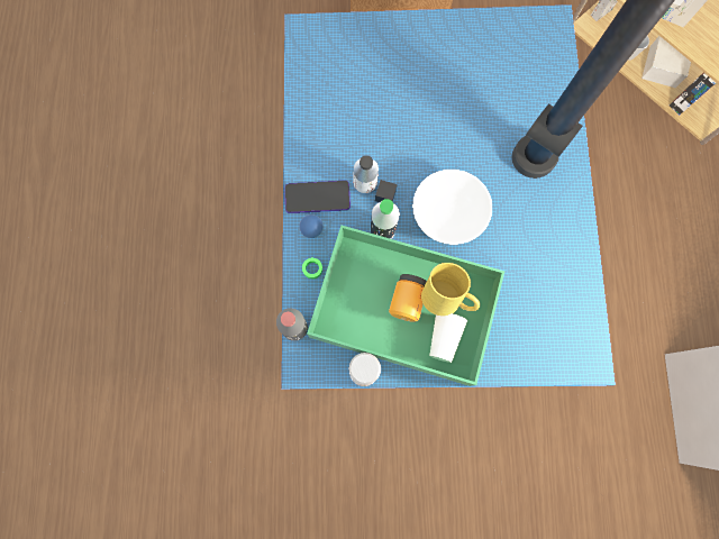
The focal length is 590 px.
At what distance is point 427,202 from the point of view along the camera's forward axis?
4.691 ft

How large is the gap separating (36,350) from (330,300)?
1.438m

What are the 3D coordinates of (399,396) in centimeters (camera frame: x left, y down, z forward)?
(-14.6, 46.7, 217.2)

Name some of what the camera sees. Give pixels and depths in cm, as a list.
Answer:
- phone (317, 197): 143.4 cm
- bottle (291, 325): 122.0 cm
- jar (408, 298): 131.5 cm
- bowl (452, 207): 143.6 cm

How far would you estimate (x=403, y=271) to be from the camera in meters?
1.400

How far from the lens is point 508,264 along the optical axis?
141.0cm

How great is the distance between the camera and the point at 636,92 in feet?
8.045

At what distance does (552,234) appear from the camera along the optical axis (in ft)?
4.682

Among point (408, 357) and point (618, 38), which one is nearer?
point (618, 38)

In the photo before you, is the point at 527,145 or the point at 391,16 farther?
the point at 391,16

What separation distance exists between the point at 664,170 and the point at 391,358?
1.675m

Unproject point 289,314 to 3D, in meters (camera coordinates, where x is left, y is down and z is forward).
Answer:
(0.146, 0.095, 1.224)

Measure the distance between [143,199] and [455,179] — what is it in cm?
142.7

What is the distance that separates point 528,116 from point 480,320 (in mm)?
533

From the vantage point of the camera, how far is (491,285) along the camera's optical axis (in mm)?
1395

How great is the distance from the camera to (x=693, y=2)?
2.082m

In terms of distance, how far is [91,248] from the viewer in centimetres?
228.5
